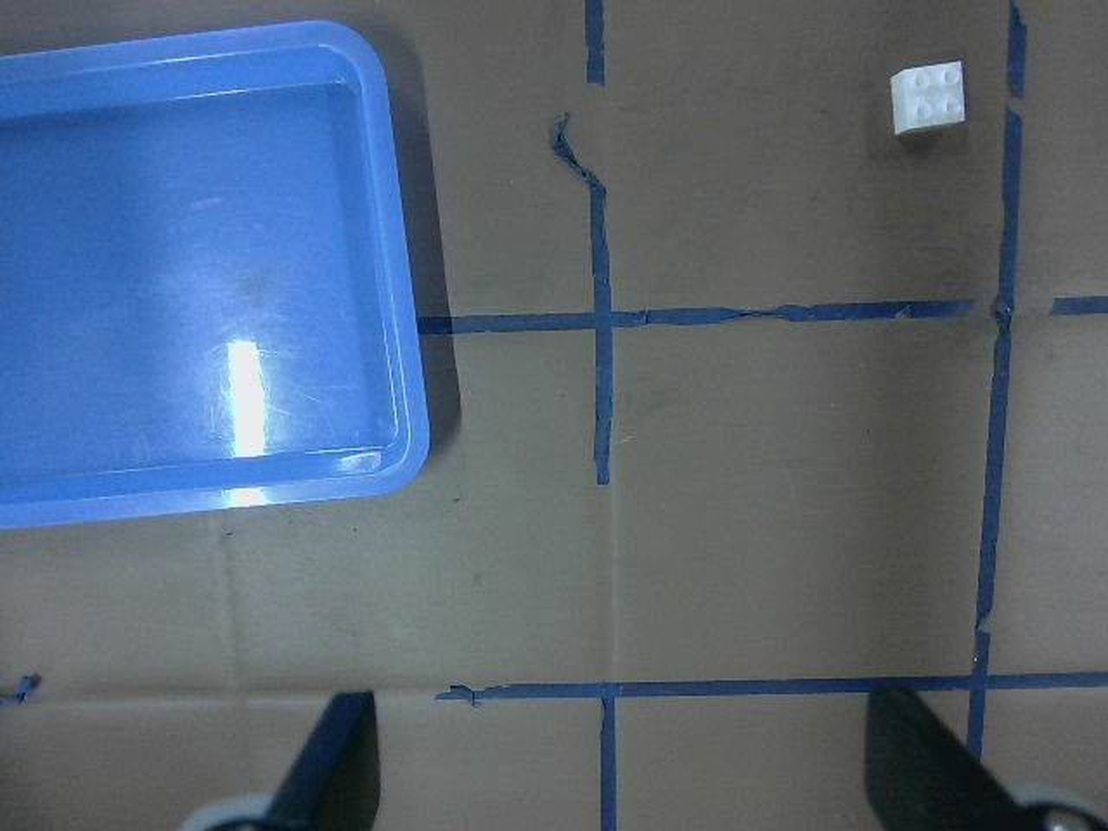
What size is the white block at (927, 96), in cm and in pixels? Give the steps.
Real size ≈ 3.4 cm
Endpoints: (924, 66), (932, 129)
Size in pixels = √((932 − 924)² + (129 − 66)²) = 64 px
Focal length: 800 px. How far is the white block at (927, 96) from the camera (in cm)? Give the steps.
Depth = focal length × real size ÷ size in pixels = 800 × 3.4 ÷ 64 = 42.5 cm
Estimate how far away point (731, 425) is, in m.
0.487
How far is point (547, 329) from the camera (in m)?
0.478
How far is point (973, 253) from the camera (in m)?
0.466
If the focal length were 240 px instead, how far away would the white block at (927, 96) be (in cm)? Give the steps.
Depth = focal length × real size ÷ size in pixels = 240 × 3.4 ÷ 64 = 12.8 cm
